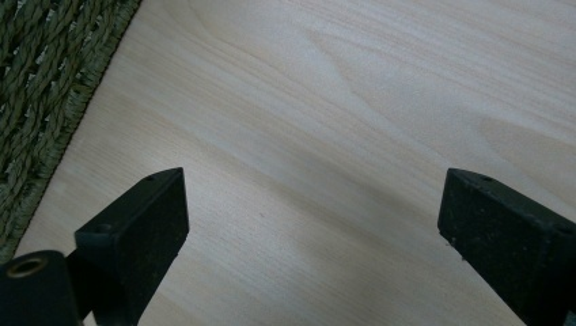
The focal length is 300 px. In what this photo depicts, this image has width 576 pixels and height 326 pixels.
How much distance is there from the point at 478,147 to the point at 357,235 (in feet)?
0.212

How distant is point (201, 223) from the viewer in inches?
5.88

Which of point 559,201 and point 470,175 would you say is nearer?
point 470,175

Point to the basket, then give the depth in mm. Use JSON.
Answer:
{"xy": [46, 82], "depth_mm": 132}

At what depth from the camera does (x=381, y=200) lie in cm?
13.3

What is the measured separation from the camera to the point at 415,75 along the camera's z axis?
0.130 m

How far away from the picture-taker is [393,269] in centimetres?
13.3

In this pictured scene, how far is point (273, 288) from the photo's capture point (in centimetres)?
14.3

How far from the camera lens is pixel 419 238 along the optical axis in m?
0.131

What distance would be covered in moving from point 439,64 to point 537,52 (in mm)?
38

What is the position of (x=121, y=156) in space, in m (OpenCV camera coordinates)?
(-0.089, -0.003, 0.157)

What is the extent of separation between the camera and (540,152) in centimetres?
12.2

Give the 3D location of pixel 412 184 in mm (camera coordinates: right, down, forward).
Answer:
(55, 10, 131)

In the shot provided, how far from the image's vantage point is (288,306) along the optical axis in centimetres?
14.2

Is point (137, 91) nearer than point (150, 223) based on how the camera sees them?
No

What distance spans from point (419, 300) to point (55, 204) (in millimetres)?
197

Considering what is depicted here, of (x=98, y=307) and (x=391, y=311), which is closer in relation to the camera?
(x=98, y=307)

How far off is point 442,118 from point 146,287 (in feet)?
0.416
